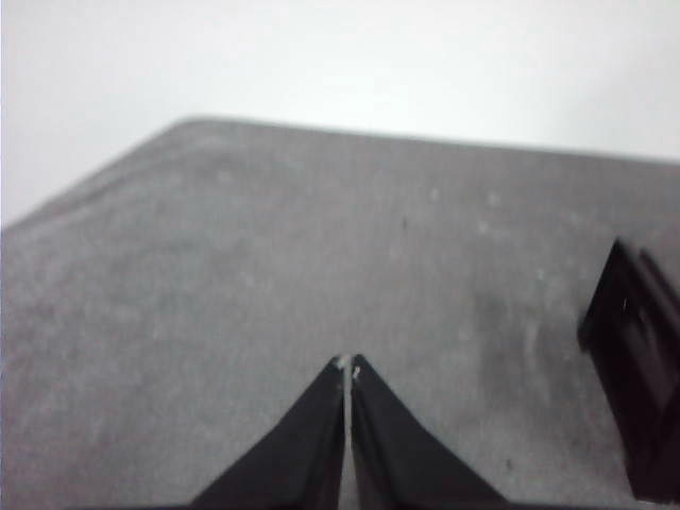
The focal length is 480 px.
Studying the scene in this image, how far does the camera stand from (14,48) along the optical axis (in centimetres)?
70.4

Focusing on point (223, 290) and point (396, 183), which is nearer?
point (223, 290)

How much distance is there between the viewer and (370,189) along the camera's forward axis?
55.0 centimetres

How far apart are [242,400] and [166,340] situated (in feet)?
0.250

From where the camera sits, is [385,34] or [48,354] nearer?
[48,354]

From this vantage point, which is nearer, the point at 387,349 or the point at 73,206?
the point at 387,349

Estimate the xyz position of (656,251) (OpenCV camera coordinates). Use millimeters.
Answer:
(288, -4, 453)

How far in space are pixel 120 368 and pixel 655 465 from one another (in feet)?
0.960

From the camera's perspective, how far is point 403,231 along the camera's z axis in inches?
18.31

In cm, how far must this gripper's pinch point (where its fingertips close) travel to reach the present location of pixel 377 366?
18.8

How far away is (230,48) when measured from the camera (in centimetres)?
67.6

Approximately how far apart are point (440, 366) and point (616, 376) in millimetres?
101

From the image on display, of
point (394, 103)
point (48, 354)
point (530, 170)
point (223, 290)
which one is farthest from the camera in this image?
point (394, 103)

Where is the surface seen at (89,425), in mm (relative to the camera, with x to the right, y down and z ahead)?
(-137, 91, 258)

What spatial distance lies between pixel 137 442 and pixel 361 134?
0.566 meters

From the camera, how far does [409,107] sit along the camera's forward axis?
27.09 inches

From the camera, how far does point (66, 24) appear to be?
0.683 m

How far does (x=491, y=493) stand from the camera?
70mm

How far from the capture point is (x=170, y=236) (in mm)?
435

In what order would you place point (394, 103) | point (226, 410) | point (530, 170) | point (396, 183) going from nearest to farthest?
point (226, 410), point (396, 183), point (530, 170), point (394, 103)

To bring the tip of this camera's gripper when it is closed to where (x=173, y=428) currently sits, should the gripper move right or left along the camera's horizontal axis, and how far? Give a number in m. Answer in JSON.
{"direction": "left", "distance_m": 0.094}

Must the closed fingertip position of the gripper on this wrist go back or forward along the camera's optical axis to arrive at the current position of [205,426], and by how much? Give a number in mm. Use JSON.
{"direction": "forward", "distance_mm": 138}

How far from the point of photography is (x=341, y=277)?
0.390 metres

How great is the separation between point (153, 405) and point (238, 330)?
0.242 ft

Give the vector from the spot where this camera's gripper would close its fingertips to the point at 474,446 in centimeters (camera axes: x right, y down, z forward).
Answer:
(6.6, 7.2, 13.5)

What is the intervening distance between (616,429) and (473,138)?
1.655ft

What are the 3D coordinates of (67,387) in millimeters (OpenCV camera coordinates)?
(-162, 76, 281)
